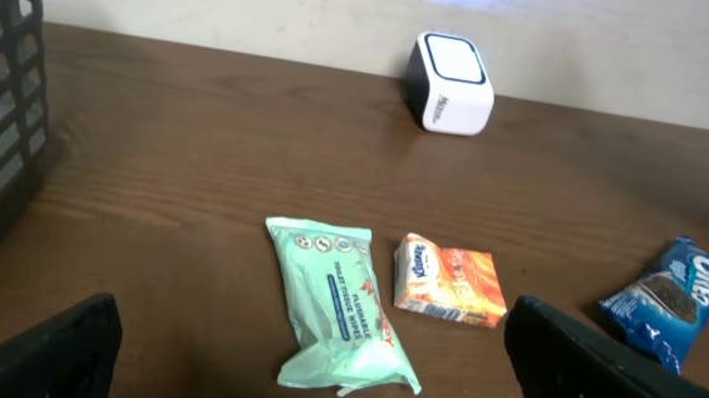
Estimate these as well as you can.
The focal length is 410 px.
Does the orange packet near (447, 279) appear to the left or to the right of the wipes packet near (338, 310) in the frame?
Right

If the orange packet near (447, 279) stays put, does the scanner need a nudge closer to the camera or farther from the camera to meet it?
Closer

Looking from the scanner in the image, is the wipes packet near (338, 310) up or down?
Down

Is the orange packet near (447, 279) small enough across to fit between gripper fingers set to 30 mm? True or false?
False

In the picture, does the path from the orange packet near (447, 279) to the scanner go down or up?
Up

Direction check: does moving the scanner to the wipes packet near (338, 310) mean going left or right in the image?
Left

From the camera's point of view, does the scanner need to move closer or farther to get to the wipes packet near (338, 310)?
Closer

